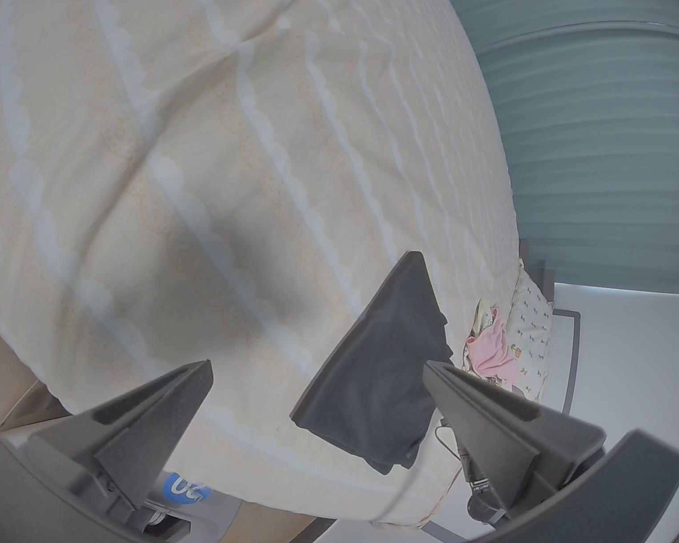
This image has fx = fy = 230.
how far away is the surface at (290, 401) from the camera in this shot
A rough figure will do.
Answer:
0.18 m
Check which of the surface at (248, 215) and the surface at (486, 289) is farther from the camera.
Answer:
the surface at (486, 289)
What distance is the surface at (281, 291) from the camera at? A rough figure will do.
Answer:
0.17 m
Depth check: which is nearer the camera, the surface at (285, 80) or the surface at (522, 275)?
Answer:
the surface at (285, 80)
